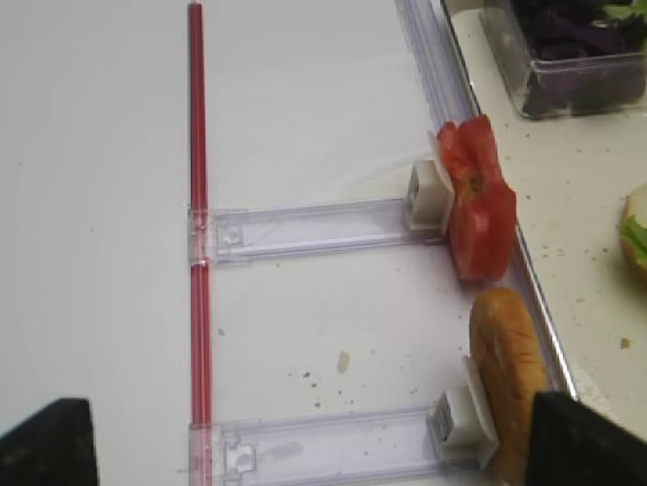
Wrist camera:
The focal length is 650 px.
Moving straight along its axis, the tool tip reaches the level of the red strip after 23.1cm.
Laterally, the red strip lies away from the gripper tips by 5.8cm left.
